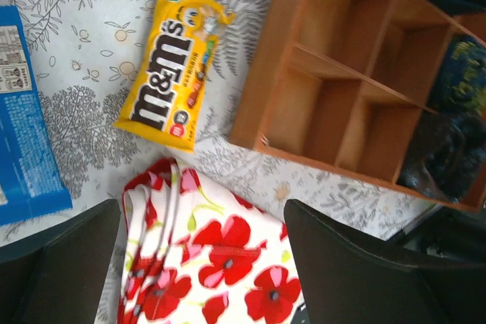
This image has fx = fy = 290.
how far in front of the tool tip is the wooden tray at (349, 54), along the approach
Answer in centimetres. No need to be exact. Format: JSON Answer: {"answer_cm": 18}
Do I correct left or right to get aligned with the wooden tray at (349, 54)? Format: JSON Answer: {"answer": "right"}
